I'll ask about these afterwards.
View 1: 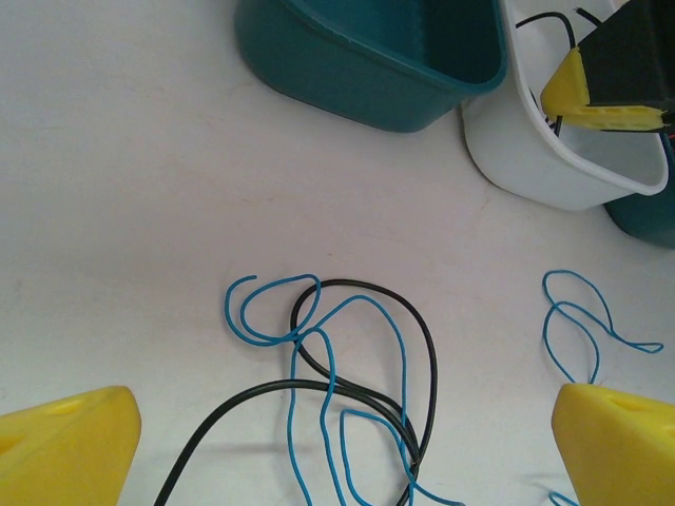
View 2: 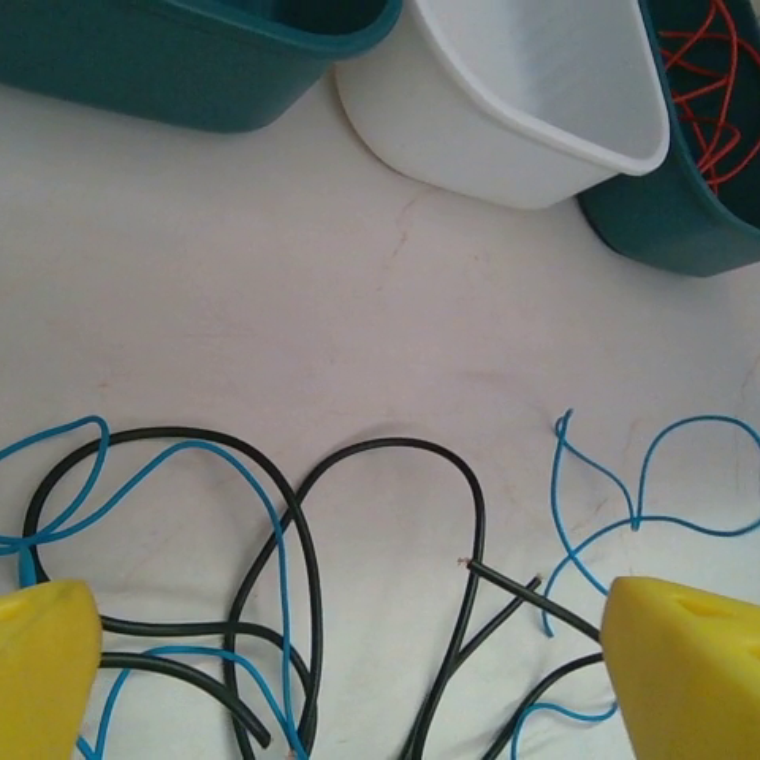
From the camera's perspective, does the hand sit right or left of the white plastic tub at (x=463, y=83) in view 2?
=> left
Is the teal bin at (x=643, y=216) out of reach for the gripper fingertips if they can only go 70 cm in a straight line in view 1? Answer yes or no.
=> No.
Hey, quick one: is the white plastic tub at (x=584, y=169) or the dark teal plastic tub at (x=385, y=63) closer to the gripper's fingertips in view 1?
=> dark teal plastic tub
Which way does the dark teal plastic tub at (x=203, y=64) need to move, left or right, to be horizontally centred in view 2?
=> right
